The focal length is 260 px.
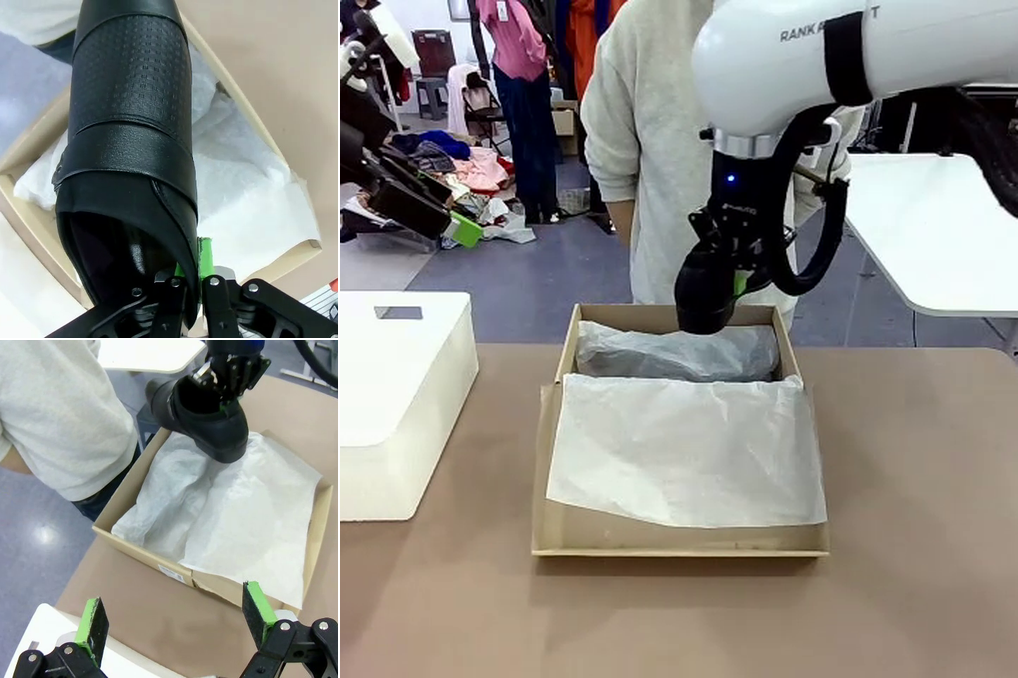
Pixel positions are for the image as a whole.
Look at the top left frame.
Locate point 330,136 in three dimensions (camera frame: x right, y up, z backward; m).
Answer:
(0.260, 0.054, -0.351)

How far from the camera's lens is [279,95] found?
34.8cm

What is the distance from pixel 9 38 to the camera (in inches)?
51.74

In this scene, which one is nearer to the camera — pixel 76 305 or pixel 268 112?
pixel 268 112

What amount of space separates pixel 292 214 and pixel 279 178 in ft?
0.24

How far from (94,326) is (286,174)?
24.5cm

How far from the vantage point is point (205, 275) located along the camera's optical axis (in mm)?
107

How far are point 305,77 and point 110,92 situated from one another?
34.4 cm

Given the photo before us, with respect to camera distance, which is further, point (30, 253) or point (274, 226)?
point (30, 253)

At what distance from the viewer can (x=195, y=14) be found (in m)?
0.33

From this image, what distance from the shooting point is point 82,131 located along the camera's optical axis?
10.5cm

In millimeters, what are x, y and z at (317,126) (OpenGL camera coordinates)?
(234, 69, -351)

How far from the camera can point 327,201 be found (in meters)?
0.38

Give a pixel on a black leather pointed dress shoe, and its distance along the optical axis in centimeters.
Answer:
[131,141], 9.8 centimeters

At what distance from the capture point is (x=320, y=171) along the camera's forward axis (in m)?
0.37

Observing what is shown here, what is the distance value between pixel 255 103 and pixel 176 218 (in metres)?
0.31

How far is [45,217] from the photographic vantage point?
1.184 feet

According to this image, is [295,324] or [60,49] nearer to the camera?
[295,324]
